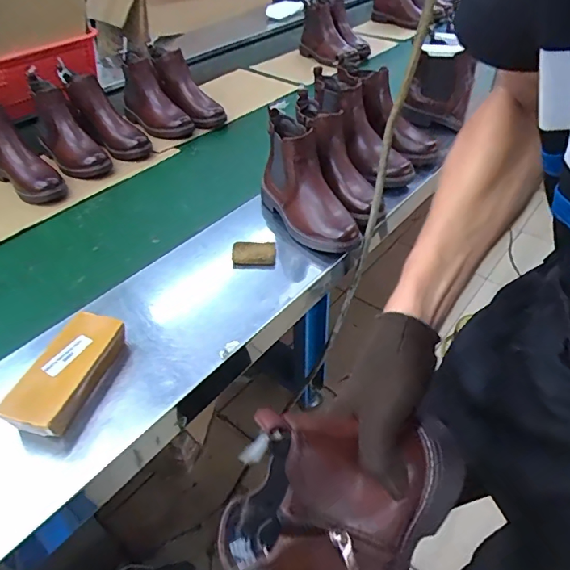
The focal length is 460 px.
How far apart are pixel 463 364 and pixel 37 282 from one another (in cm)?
63.4

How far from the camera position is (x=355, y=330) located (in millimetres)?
1431

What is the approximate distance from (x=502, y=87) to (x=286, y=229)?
0.465m

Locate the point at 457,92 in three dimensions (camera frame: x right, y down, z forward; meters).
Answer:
(0.381, -0.425, 1.006)

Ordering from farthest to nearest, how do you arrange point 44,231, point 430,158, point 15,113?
point 15,113
point 430,158
point 44,231

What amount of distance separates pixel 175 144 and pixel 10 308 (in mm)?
563

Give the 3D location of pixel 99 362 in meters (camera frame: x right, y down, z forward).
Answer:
(-0.221, 0.092, 0.545)

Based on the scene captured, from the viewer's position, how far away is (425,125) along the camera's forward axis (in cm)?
102.6

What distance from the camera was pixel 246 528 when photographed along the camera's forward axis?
1.069ft

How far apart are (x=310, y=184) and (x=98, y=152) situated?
0.493 meters

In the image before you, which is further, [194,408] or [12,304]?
[12,304]

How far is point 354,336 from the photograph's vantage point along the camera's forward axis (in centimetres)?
143.0

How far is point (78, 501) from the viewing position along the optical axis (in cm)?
47.2

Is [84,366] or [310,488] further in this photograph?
[84,366]

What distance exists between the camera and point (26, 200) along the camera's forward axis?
88.1 cm

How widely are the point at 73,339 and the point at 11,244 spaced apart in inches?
12.98

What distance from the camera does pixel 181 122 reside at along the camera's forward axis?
3.546 feet

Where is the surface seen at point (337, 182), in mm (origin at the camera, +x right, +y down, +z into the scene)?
(88, -170, 759)

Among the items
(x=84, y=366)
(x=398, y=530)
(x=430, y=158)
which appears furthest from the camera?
(x=430, y=158)

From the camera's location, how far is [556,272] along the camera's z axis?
424 millimetres

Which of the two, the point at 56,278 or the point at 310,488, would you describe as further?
the point at 56,278

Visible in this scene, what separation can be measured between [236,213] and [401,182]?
313 mm

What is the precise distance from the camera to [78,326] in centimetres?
57.5
